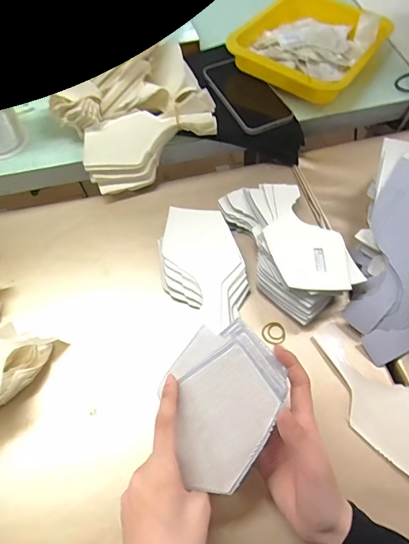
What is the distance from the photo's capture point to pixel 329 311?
1.568 ft

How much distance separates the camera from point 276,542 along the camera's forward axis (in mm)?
361

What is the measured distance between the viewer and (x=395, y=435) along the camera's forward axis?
1.321 feet

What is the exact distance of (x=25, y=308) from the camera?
484 millimetres

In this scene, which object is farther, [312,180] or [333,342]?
[312,180]

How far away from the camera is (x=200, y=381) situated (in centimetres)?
35.8

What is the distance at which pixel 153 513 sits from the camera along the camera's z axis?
29.8 centimetres

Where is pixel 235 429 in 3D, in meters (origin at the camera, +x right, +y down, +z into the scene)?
(0.027, 0.134, 0.340)

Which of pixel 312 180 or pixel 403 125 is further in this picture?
pixel 403 125

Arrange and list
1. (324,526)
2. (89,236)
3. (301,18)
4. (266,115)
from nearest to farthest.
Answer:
(324,526) < (89,236) < (266,115) < (301,18)

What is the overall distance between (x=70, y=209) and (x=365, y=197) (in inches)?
15.63

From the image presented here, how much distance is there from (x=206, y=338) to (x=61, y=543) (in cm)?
23.0

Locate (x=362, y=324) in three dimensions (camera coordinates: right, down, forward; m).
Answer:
(0.179, 0.060, 0.447)

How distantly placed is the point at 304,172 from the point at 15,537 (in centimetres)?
54.8

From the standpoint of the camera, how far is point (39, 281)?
0.50 m

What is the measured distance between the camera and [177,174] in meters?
1.61

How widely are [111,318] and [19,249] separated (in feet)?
0.52

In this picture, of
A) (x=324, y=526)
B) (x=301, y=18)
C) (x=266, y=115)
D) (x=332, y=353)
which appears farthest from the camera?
(x=301, y=18)

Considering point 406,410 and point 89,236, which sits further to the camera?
point 89,236

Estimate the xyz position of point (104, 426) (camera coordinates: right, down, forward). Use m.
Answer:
(-0.104, 0.161, 0.417)

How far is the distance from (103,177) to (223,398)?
0.34 meters

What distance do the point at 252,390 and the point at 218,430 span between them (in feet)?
0.15

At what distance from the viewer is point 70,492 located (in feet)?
1.28
